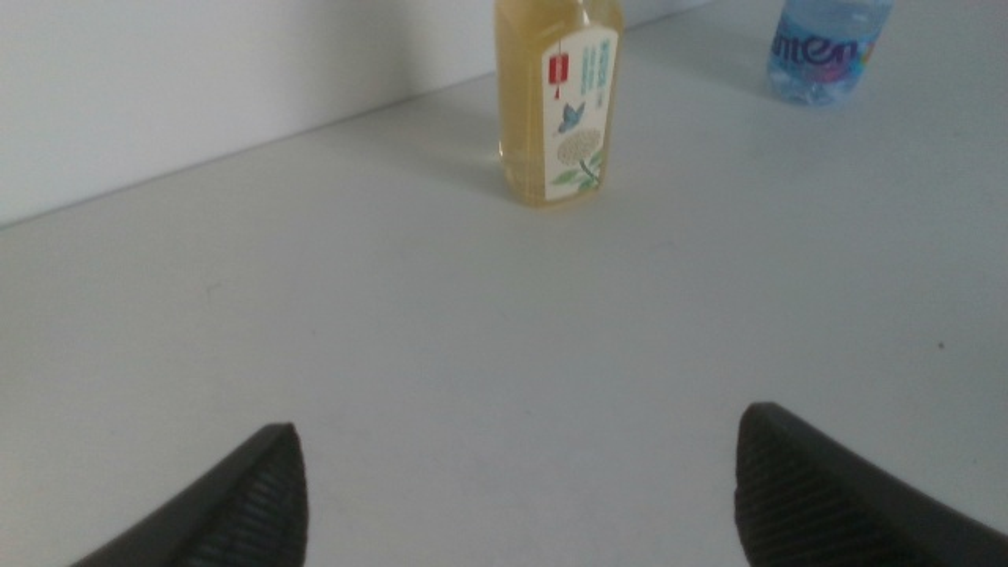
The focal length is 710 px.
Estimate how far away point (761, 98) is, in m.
0.510
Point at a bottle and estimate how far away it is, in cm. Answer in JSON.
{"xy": [558, 33], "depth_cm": 34.2}
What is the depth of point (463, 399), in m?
0.368
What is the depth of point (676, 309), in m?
0.399
